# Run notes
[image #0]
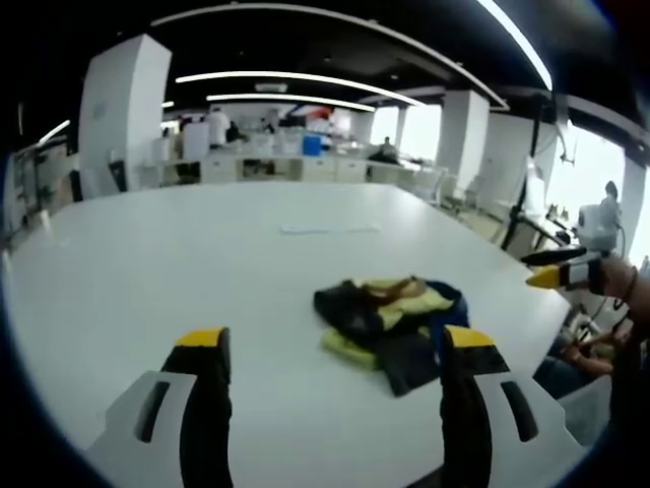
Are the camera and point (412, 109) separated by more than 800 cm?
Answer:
Nope.
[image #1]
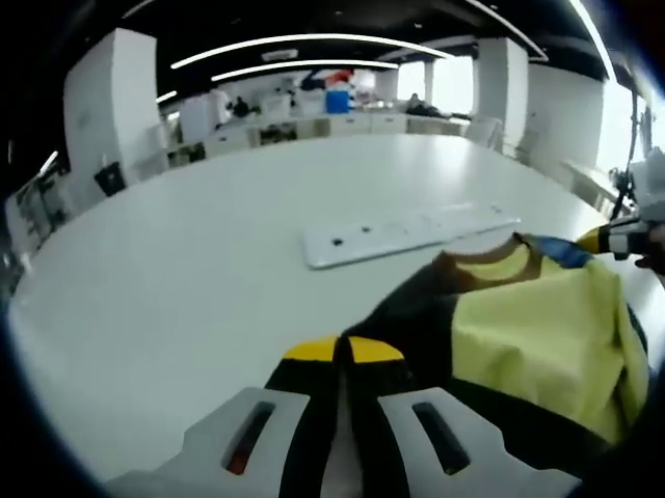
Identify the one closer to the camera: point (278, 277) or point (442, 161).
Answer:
Point (278, 277).
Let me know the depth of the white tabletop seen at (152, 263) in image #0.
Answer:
~35.0 cm.
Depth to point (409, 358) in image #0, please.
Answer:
~23.8 cm.
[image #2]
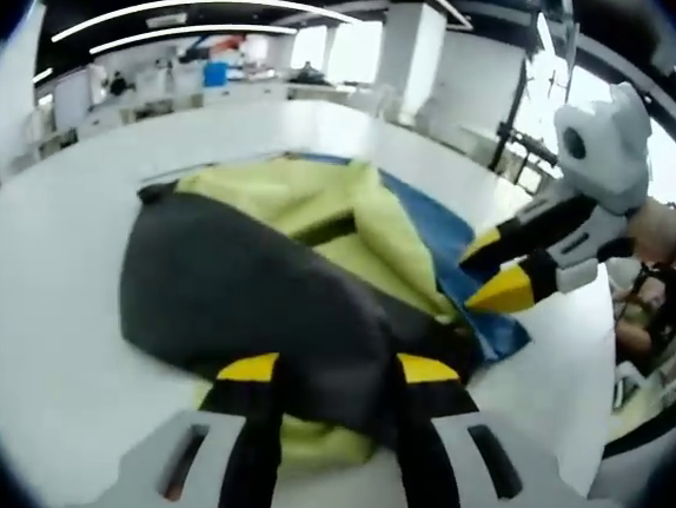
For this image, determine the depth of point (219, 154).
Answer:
~33.0 cm.
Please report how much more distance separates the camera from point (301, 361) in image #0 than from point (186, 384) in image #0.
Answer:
~18.8 cm.
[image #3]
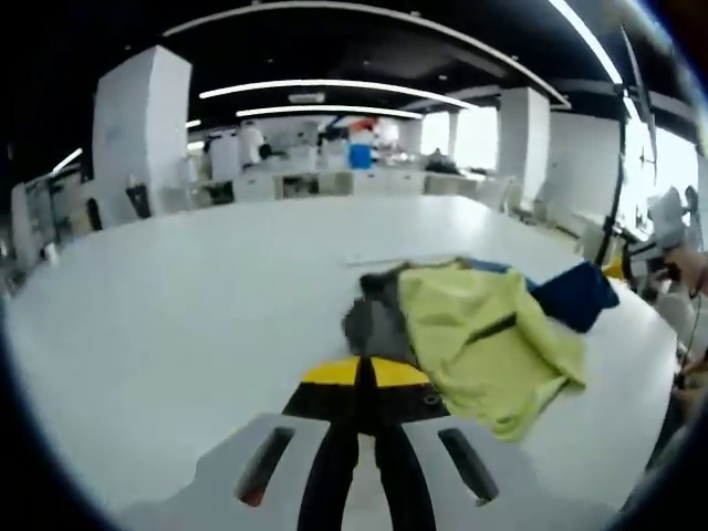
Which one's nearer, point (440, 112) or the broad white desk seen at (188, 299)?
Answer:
The broad white desk seen at (188, 299).
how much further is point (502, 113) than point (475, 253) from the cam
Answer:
~279.8 cm.
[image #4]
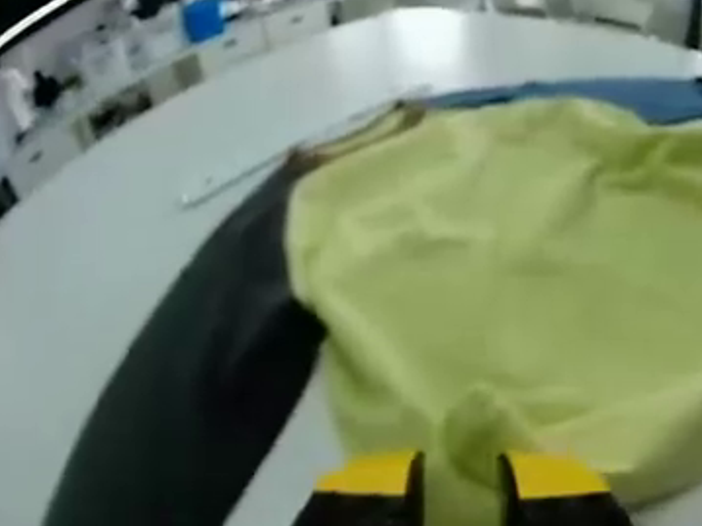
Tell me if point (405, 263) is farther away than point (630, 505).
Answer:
Yep.
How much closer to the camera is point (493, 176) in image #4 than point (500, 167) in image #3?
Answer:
349.3 cm.
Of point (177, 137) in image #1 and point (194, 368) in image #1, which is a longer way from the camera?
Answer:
Point (177, 137) in image #1.
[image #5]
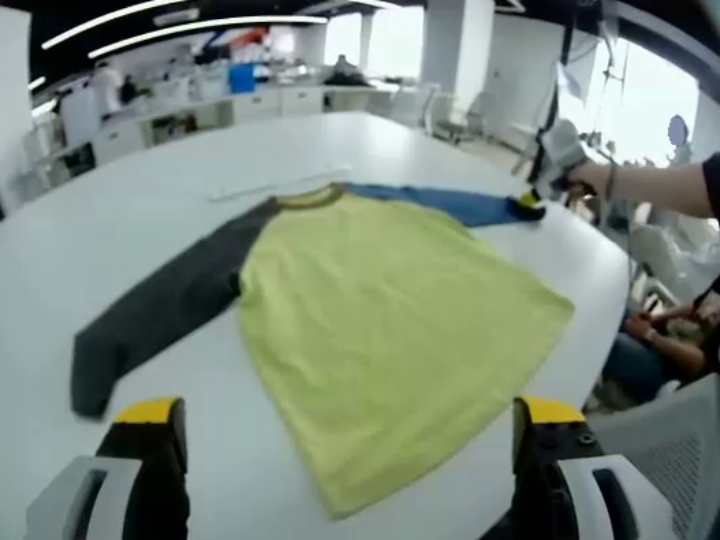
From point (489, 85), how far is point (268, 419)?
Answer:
~530.0 cm.
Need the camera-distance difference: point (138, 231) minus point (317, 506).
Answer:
~22.6 cm.
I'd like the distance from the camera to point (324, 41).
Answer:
~464.6 cm.
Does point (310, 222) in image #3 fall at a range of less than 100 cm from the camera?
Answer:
Yep.
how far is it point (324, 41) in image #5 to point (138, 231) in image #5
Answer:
~636.7 cm.
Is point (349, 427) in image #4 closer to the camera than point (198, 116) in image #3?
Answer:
Yep.
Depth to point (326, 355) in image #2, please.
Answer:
~11.0 cm.
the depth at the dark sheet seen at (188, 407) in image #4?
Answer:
~18.5 cm.
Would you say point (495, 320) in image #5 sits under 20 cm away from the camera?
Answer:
Nope.
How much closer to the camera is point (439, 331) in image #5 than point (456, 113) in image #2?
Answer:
338.2 cm.
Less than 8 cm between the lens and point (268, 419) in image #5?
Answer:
Nope.
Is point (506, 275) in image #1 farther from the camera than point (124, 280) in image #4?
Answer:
Nope.
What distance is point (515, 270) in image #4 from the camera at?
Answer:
~18.9 cm.
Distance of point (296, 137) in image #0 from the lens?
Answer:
~224.3 cm.
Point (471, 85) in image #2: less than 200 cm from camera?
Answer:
Nope.
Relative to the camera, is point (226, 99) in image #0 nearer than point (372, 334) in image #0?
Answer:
Nope.
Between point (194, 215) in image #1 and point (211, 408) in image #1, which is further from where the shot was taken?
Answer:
Point (194, 215) in image #1.
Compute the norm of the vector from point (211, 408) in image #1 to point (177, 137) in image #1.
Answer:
~228.9 cm.
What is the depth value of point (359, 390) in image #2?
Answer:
~10.0 cm.
